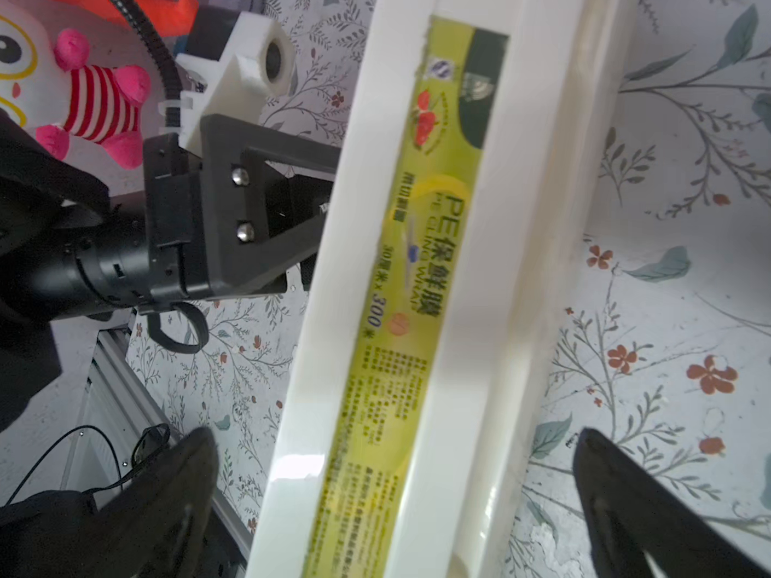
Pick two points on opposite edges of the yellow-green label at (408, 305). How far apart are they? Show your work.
Real size ≈ 2.3 cm
Endpoints: (367, 296), (444, 314)
Size in the image = √((444 - 367)² + (314 - 296)²) = 79 px
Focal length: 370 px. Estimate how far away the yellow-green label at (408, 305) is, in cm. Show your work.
Depth = focal length · real size / size in the image = 370 · 2.3 / 79 = 10.8 cm
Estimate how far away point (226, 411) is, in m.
0.372
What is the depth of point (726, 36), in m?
0.181
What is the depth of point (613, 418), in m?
0.190
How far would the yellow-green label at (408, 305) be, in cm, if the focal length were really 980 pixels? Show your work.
Depth = focal length · real size / size in the image = 980 · 2.3 / 79 = 28.5 cm
